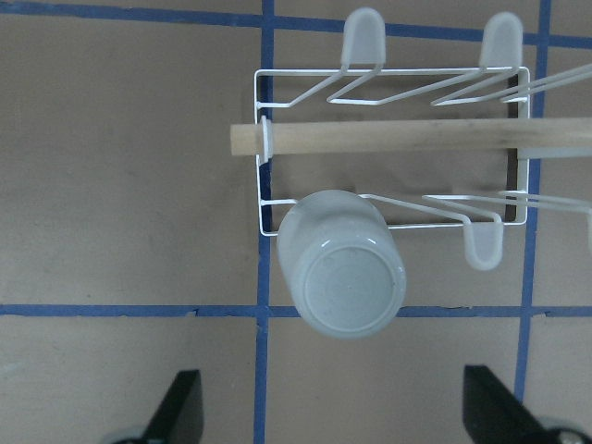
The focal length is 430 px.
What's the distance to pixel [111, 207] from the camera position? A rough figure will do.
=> 35 cm
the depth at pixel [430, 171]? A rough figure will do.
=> 37 cm
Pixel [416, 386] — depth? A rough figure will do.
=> 39 cm
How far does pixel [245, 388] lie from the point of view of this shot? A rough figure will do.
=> 38 cm
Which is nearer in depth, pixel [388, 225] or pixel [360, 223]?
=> pixel [360, 223]
